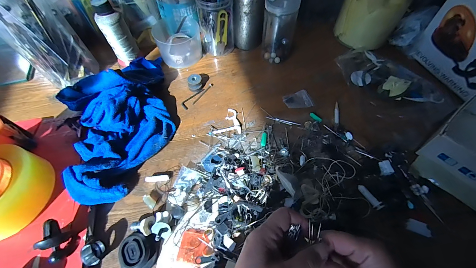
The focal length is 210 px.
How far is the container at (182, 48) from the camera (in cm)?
46.6
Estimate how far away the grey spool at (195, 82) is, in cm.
42.4
